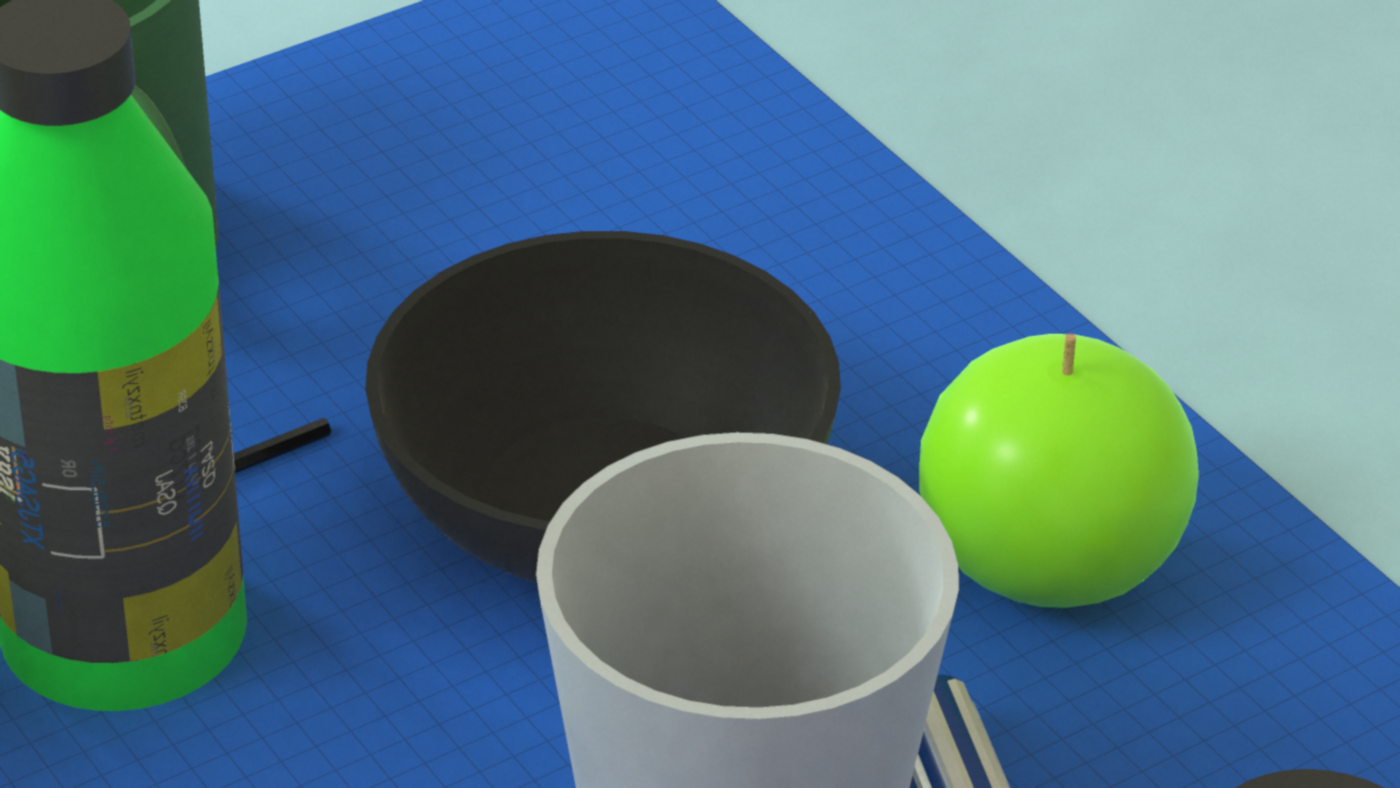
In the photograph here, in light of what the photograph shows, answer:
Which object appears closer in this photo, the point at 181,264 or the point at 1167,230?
the point at 181,264

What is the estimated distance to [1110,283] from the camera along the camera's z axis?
1001 millimetres

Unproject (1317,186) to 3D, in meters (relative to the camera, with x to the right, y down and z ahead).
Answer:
(0.164, -0.055, 1.034)

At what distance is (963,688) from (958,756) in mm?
23

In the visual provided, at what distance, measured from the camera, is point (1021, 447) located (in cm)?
86.8

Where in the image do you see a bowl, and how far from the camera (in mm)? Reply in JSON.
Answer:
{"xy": [582, 375], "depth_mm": 950}

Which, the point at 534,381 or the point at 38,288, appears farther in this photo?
the point at 534,381

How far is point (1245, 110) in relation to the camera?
1061mm

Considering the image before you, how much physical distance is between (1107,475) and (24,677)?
0.248m

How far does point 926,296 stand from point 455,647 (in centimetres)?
17.4

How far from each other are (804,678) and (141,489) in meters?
0.148

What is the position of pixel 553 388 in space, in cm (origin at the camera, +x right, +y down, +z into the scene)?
(-3.6, -0.1, 94.8)

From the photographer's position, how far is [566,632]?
2.465 feet

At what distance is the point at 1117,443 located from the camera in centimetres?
86.8

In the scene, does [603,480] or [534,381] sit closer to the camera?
[603,480]

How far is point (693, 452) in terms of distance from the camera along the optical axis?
795 mm

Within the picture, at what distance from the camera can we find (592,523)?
0.786 meters

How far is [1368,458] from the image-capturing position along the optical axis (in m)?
0.950
